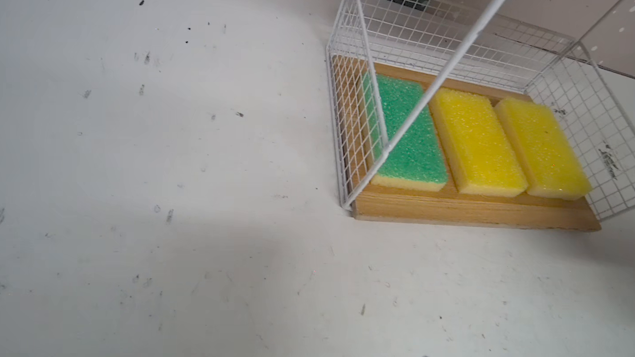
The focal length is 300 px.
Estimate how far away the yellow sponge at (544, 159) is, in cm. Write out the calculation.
Actual span ≈ 12.3 cm
Endpoints: (512, 98), (564, 198)
Span in the image = √((564 - 512)² + (198 - 98)²) = 113 px
Distance = focal length · actual span / span in the image = 300 · 12.3 / 113 = 32.7 cm
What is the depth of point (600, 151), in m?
0.429
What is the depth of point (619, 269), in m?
0.331
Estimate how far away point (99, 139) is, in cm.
23.3
